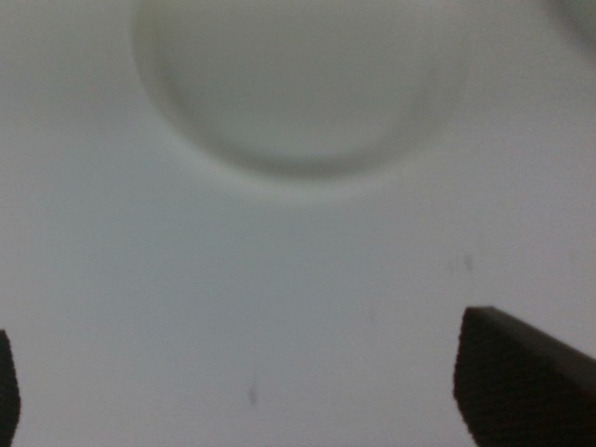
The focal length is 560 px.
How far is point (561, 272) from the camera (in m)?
0.292
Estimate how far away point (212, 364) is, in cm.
27.8
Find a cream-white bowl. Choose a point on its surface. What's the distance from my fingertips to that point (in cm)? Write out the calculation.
Where the fingertips would meet: pixel (234, 361), depth: about 11.9 cm
Cream-white bowl: pixel (296, 80), depth: about 30.2 cm
Forward = object depth - fingertip depth = 30.2 - 11.9 = 18.3 cm
Right of the fingertips: about 3.9 cm
Down from the fingertips: about -10.7 cm
Distance = sqrt(forward^2 + right^2 + down^2) = sqrt(18.3^2 + 3.9^2 + (-10.7)^2) = 21.6 cm
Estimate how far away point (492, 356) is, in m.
0.104
